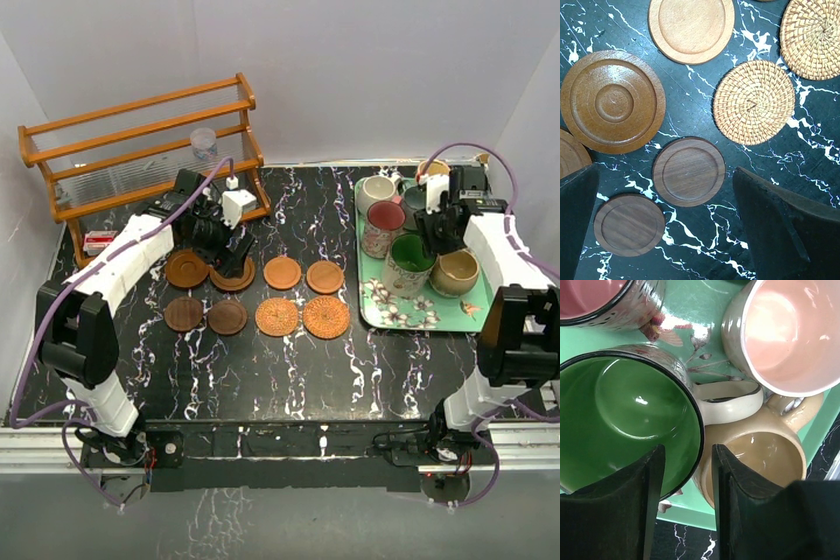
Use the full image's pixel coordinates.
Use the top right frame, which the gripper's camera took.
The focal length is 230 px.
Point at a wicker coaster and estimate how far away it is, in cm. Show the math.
Pixel: (753, 102)
Opposite edges: (722, 133), (784, 71)
Apparent size = sqrt((784 - 722)**2 + (133 - 71)**2) = 88 px
True size ~ 9.9 cm
Depth = focal length * true size / apparent size = 230 * 9.9 / 88 = 25.9 cm
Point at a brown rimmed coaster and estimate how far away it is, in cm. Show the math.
Pixel: (612, 101)
Opposite edges: (560, 102), (665, 102)
Apparent size = 665 - 560 = 105 px
True size ~ 10.8 cm
Depth = focal length * true size / apparent size = 230 * 10.8 / 105 = 23.7 cm
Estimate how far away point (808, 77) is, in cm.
26.3
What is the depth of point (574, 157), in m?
0.252
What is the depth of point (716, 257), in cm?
32.3
